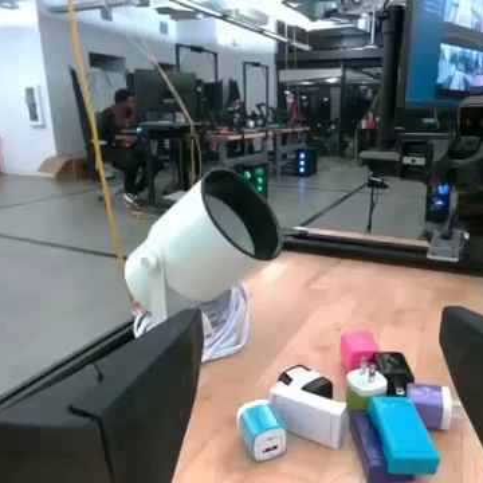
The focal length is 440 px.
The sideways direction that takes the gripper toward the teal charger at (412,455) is right.
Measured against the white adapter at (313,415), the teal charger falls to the right in the image.
